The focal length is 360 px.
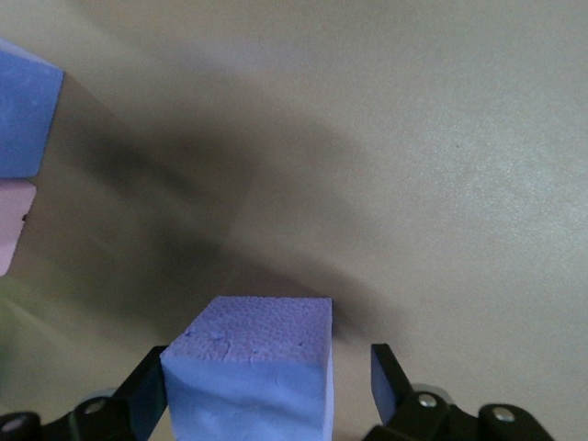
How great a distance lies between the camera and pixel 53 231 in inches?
7.70

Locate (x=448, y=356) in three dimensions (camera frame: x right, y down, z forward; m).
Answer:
(0.074, 0.066, 0.172)

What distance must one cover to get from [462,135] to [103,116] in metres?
0.172

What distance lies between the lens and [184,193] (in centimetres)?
17.9

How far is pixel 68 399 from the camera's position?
0.216 m

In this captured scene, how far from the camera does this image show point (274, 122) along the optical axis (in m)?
0.165

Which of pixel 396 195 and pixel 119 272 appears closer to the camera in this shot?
pixel 396 195

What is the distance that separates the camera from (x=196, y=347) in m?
0.135

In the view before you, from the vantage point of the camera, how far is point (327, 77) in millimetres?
158

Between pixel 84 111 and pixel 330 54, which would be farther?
pixel 84 111

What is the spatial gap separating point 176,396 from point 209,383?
0.014 meters

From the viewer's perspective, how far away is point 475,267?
0.533ft

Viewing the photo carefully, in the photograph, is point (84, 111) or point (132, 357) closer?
point (84, 111)

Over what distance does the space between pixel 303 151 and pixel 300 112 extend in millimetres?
17

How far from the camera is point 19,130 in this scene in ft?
0.554

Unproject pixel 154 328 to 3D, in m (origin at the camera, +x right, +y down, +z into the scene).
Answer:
(-0.079, 0.059, 0.197)

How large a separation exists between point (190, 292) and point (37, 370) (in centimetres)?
11.8

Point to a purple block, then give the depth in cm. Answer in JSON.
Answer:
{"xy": [248, 368], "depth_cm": 12.5}
